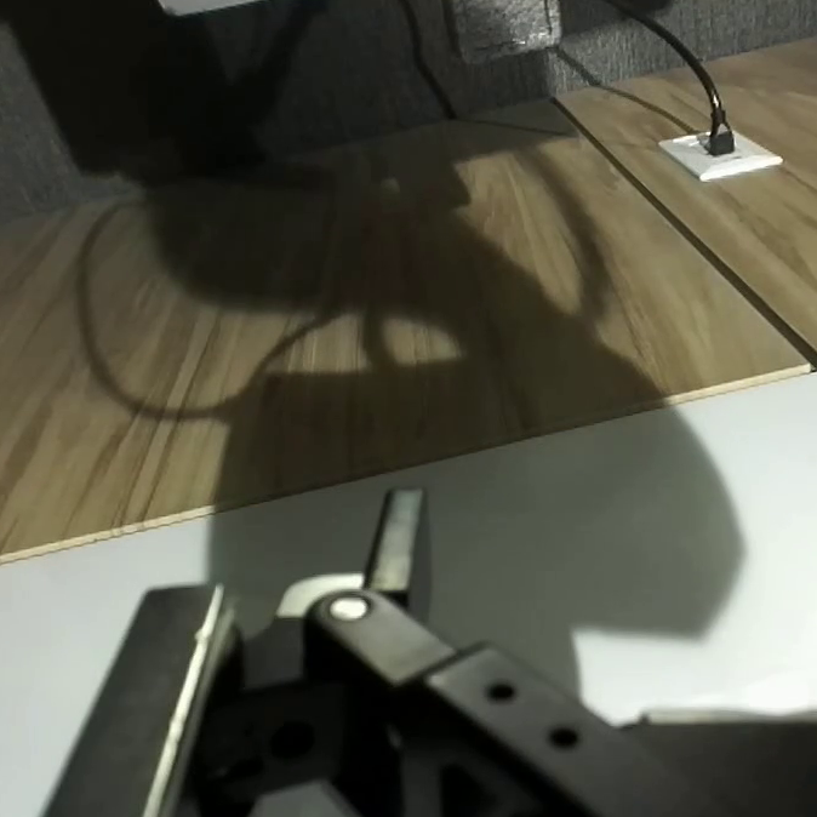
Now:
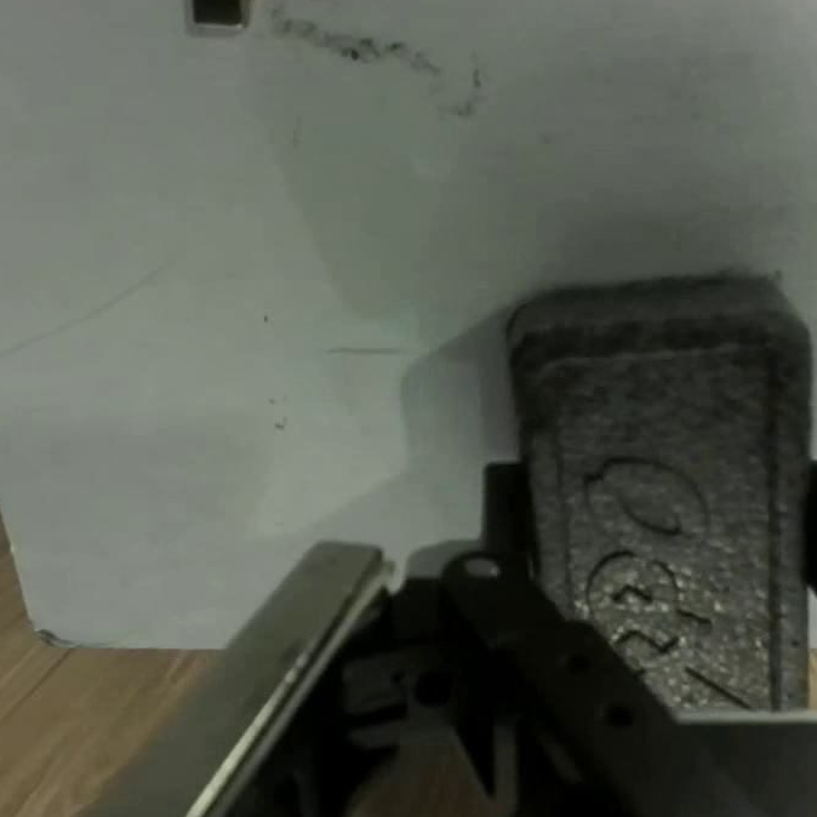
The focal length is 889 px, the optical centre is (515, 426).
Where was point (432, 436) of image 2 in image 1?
out of view
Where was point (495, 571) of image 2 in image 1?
on the gripper
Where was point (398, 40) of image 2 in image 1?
out of view
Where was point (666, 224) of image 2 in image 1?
out of view
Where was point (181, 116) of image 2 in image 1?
out of view
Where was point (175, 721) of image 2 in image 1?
on the gripper
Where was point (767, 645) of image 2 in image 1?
out of view
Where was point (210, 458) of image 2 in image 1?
out of view
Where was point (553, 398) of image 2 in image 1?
out of view
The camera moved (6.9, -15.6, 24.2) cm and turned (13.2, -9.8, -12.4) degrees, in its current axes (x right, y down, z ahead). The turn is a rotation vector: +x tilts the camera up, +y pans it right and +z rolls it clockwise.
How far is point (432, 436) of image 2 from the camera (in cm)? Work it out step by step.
Match in image 1: out of view, so can't triangulate
Depth ≈ 18.5 cm
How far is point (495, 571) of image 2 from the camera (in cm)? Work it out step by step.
Match in image 1: it moves with the camera, so can't triangulate
Depth ≈ 12.1 cm
